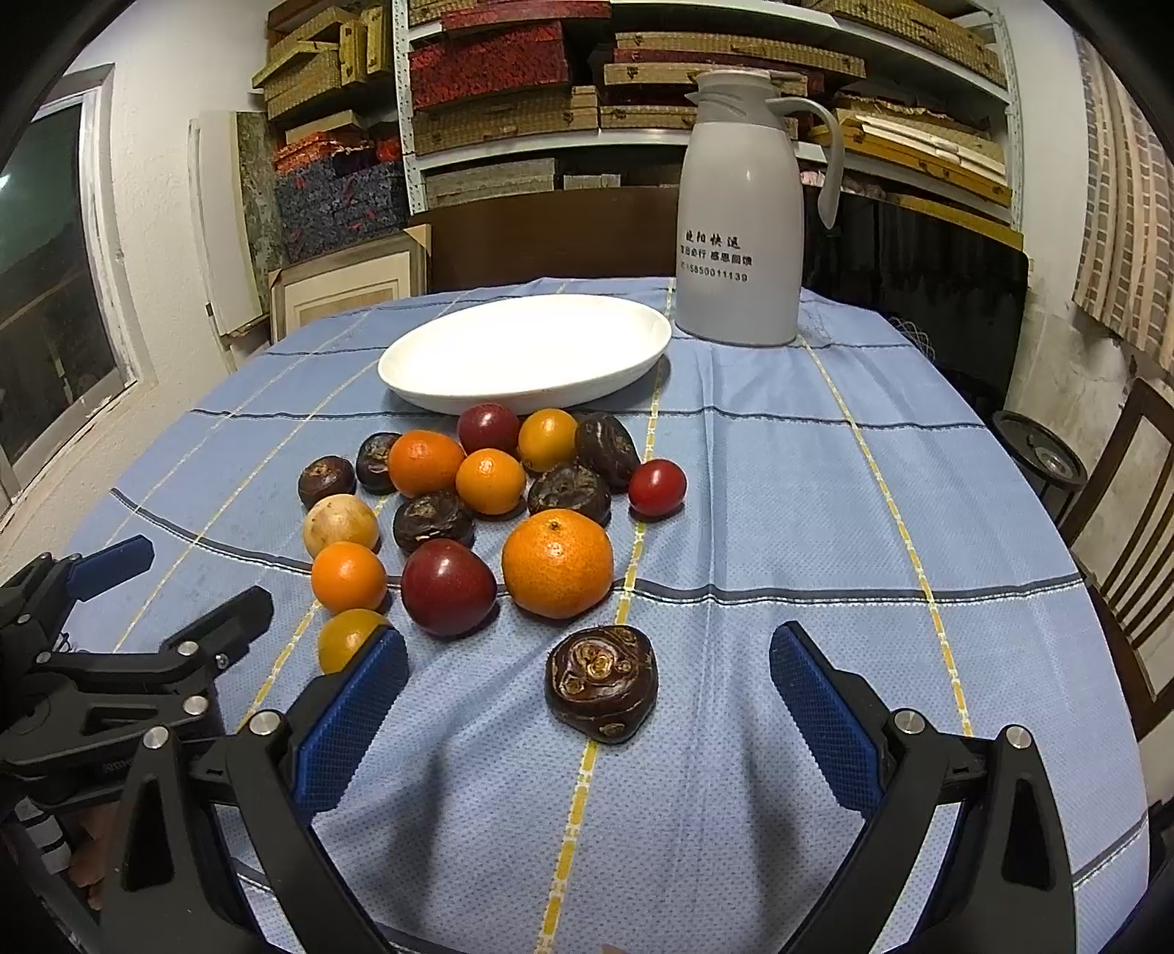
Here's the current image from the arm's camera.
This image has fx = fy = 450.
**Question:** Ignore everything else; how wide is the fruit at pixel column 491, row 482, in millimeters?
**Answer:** Approximately 37 millimeters.

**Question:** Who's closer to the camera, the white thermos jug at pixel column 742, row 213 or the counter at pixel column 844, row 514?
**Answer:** The counter.

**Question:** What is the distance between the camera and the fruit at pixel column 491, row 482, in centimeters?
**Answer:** Approximately 22.8 centimeters.

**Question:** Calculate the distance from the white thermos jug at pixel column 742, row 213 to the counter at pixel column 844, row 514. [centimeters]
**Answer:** Approximately 30.1 centimeters.

